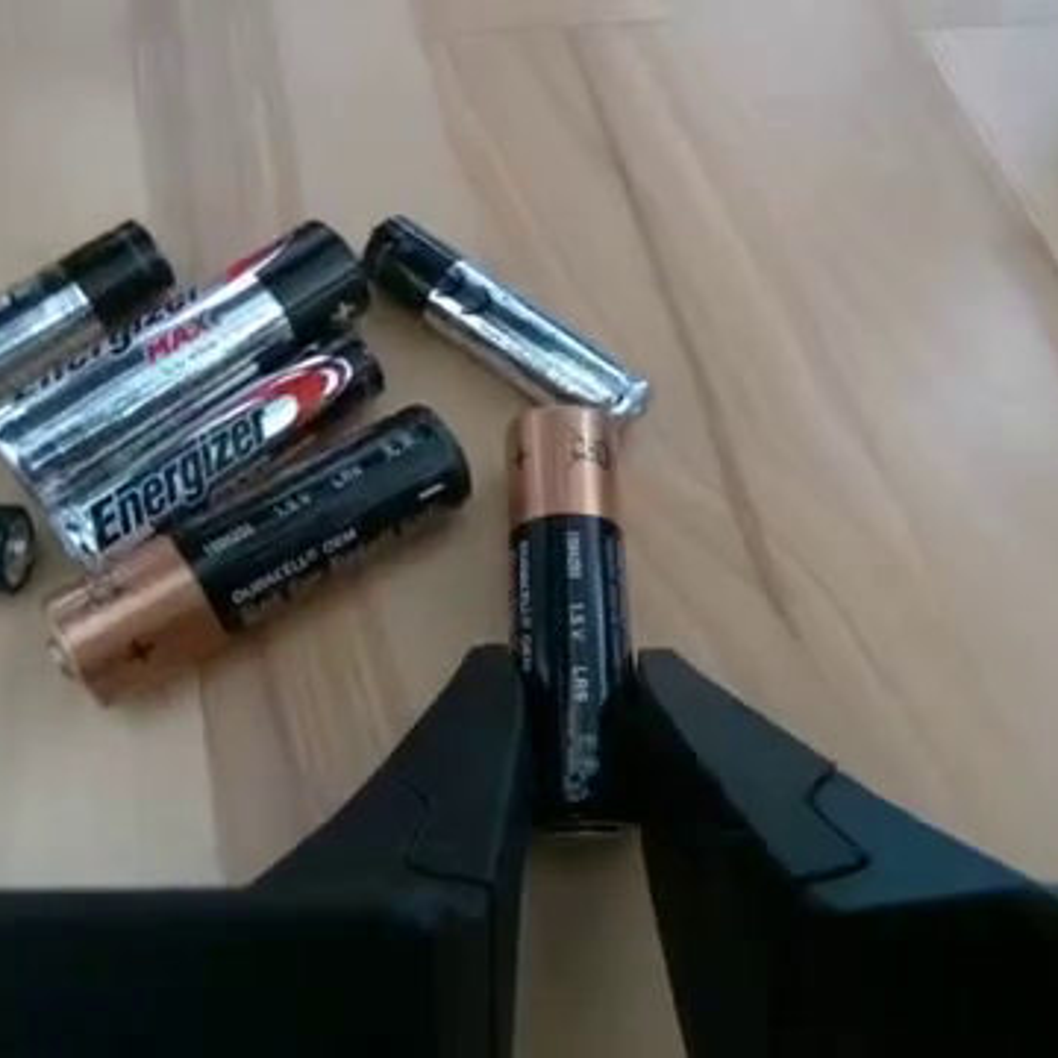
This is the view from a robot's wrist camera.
<question>Once the picture is given a quarter turn to the left, is the dark AA battery at 559,445 positioned lower or higher than the red-and-silver battery at 83,421?</question>
<answer>Higher.</answer>
<question>If the arm picks up the dark silvery battery at 468,307 and sets it down on the red-and-silver battery at 83,421, is its sideways motion in the image leftward?</question>
<answer>Yes.</answer>
